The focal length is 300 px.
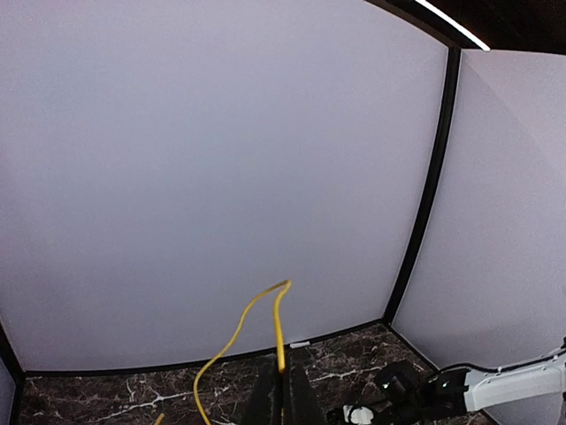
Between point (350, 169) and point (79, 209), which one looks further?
point (350, 169)

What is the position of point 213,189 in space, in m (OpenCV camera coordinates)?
(-0.125, -0.048, 0.601)

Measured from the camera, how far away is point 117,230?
0.542m

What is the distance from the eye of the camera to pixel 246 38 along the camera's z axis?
1.679 feet

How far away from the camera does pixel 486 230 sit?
0.700 m

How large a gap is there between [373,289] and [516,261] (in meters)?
0.464

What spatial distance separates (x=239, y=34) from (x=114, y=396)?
82.3 cm

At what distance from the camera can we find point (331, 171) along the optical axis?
0.703 m

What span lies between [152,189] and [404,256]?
2.637 feet

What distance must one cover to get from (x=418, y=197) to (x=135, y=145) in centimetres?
79.8

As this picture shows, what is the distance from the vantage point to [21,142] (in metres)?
0.402

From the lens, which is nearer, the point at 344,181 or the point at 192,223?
the point at 192,223

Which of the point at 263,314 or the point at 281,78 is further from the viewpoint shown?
the point at 263,314

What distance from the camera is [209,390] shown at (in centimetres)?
63.4

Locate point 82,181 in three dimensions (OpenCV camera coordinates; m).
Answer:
(-0.356, -0.060, 0.481)

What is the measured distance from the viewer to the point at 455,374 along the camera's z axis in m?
0.398

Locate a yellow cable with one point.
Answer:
[279, 336]

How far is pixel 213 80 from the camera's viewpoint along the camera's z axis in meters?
0.520
